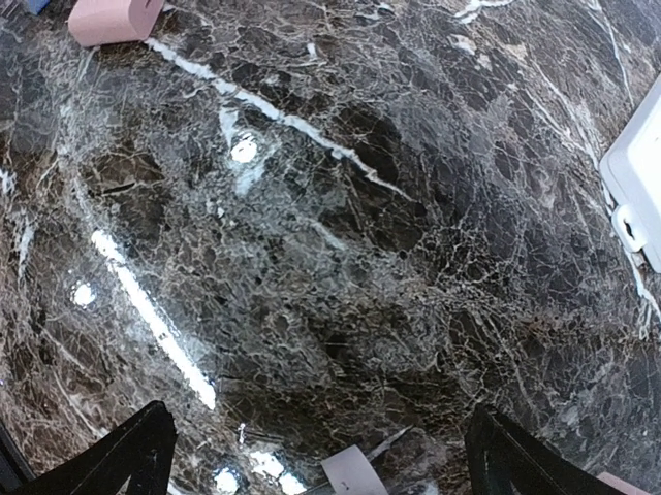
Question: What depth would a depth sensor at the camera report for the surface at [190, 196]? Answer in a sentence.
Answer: From the look of it, the surface at [190, 196] is 14.4 cm from the camera.

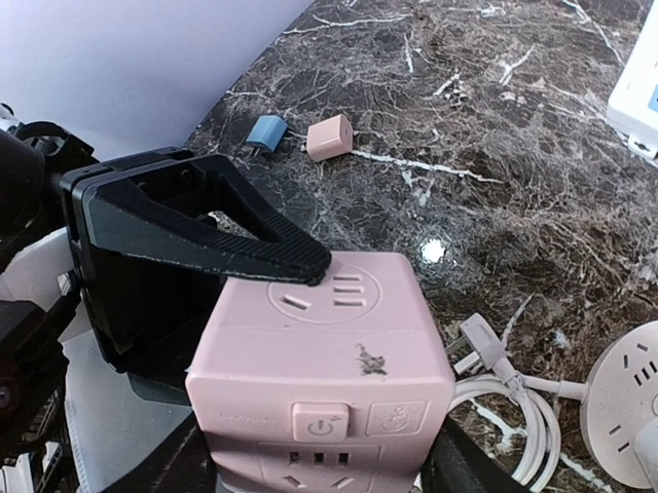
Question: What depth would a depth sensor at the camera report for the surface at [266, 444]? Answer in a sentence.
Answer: From the look of it, the surface at [266, 444] is 7.5 cm from the camera.

